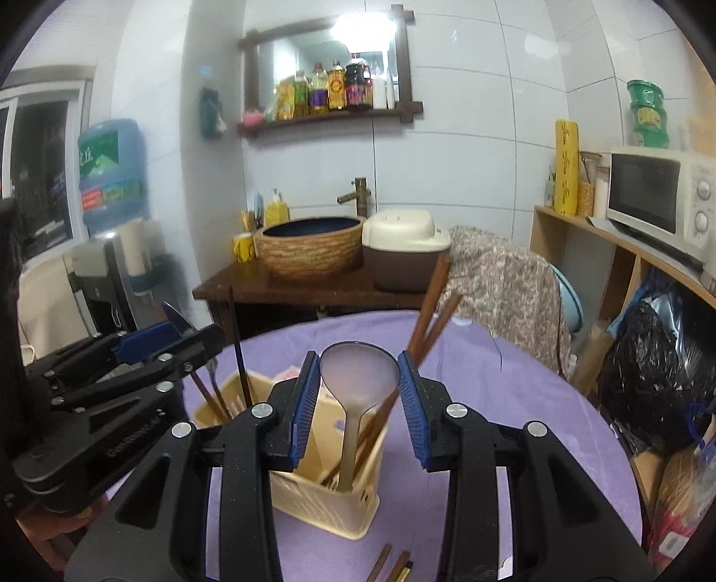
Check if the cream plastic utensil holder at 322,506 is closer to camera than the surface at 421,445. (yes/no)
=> No
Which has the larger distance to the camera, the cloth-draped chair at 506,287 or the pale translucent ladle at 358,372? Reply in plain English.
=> It's the cloth-draped chair.
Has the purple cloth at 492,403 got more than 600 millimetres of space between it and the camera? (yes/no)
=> No
